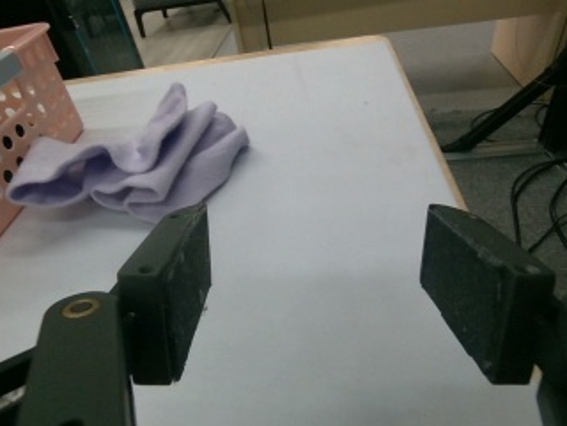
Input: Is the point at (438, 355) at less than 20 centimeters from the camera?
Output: Yes.
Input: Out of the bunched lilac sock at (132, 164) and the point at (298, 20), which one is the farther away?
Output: The point at (298, 20).
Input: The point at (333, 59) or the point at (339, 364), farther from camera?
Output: The point at (333, 59).
